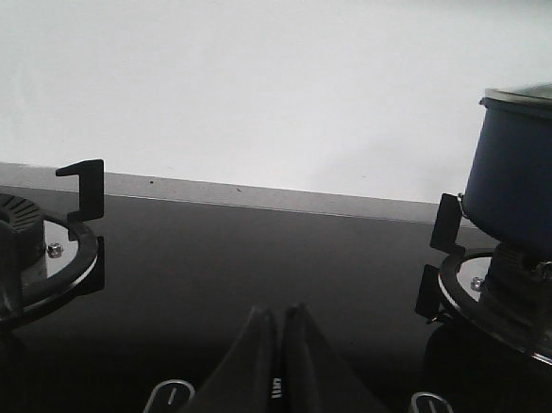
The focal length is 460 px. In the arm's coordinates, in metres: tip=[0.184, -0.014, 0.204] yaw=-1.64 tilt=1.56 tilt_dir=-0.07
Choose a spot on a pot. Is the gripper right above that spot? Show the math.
Pot: at (531, 180)
Where the gripper would land: below the image
Offset right in the image ≈ 0.149 m
Offset up in the image ≈ 0.165 m
Image right, in the arm's axes = (cos(yaw), sin(yaw)) = (cos(-1.64), sin(-1.64)) = (-0.069, -0.998)
Image up, in the arm's axes = (-sin(yaw), cos(yaw)) = (0.998, -0.069)
Move = offset right · image right + offset up · image up = 0.149 · (-0.069, -0.998) + 0.165 · (0.998, -0.069) = (0.154, -0.160) m
Goal = tip + move = (0.184, -0.014) + (0.154, -0.160) = (0.338, -0.174) m
Length of the move = √(0.154² + (-0.160)²) = 0.222 m
Lined up (within 0.02 m)? 0.222 ≥ 0.02, so no
